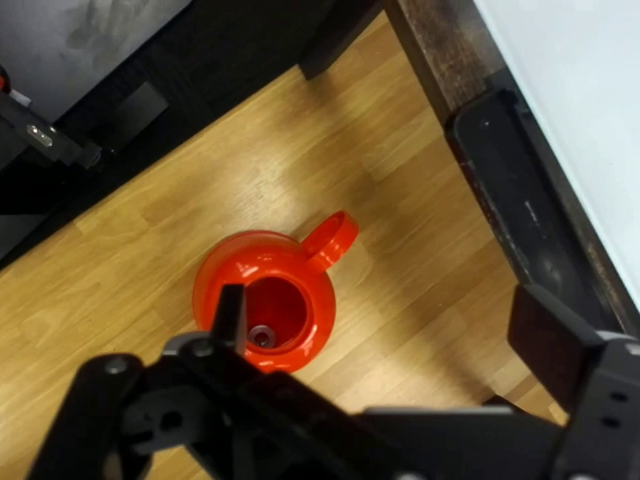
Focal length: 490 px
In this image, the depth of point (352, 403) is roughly 43.6 centimeters.
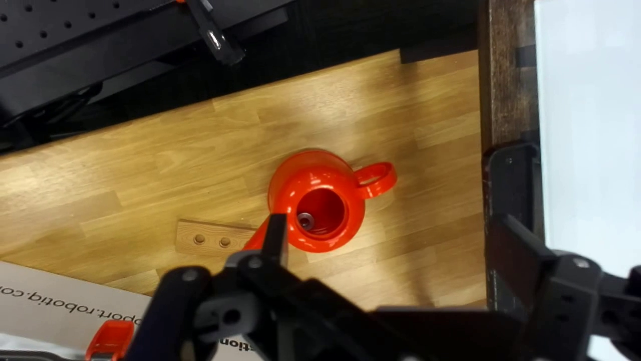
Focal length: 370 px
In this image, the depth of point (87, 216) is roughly 42.4 centimeters.
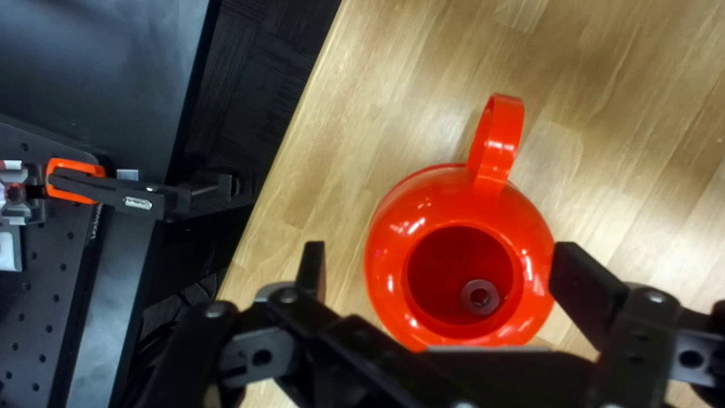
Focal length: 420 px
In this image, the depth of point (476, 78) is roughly 26.3 centimeters.
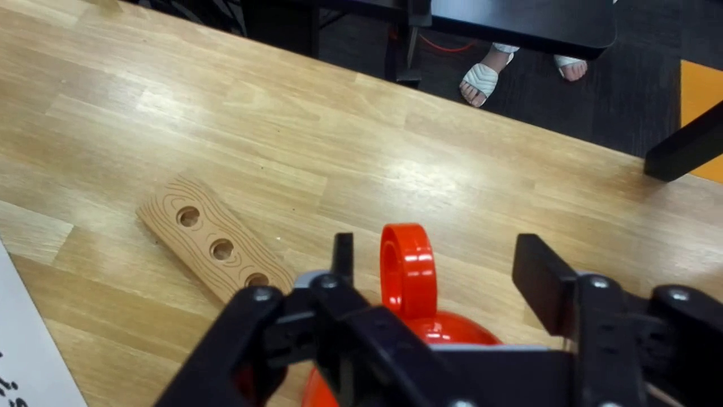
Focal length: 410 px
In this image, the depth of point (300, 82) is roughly 30.0 centimeters.
